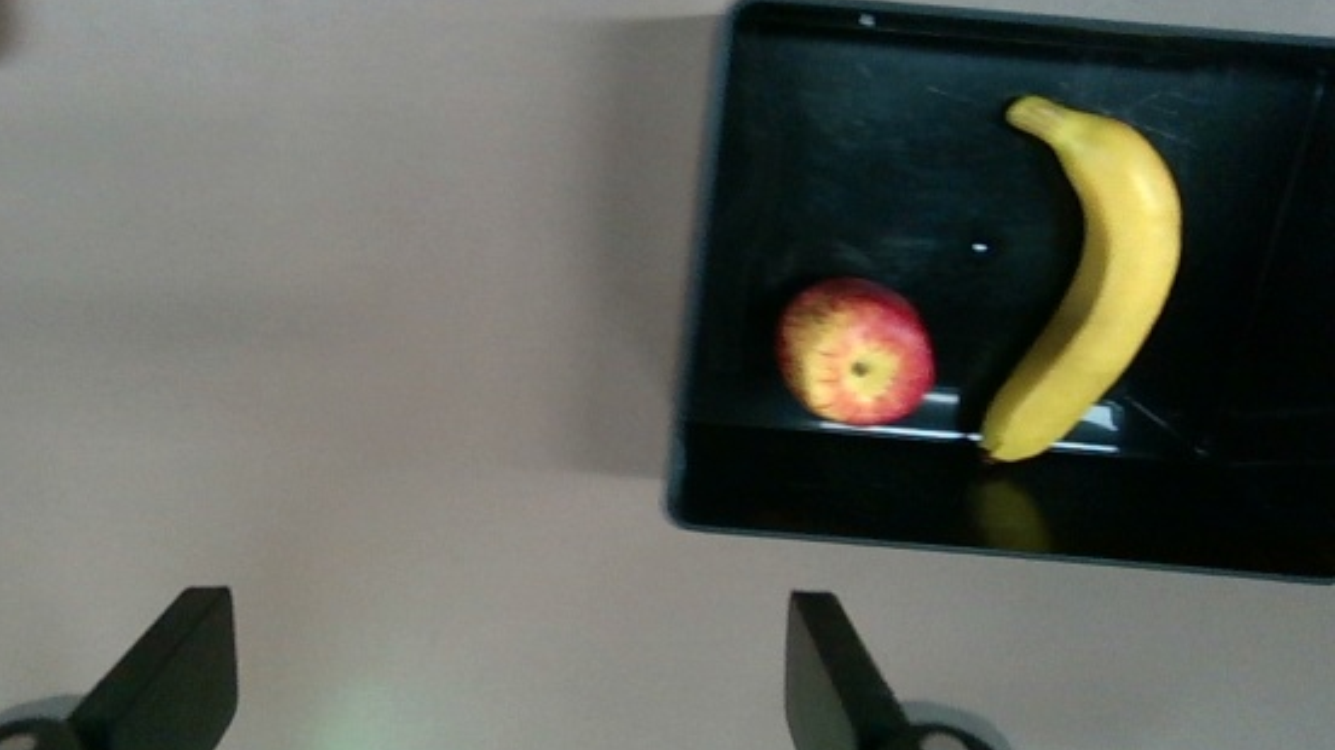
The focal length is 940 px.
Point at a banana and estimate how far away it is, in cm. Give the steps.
Location: (1089, 342)
Edges: (1074, 423), (1099, 114)
Size in the image = sqrt((1099 - 1074)^2 + (423 - 114)^2) = 310 px
True size ≈ 15.4 cm
Depth = focal length * true size / size in the image = 940 * 15.4 / 310 = 46.7 cm
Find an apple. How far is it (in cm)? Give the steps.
Location: (854, 349)
Edges: (780, 370), (925, 333)
Size in the image = sqrt((925 - 780)^2 + (370 - 333)^2) = 150 px
True size ≈ 7.0 cm
Depth = focal length * true size / size in the image = 940 * 7.0 / 150 = 43.9 cm
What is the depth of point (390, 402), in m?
0.534
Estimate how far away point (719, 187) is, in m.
0.486
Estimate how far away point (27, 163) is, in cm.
50.3
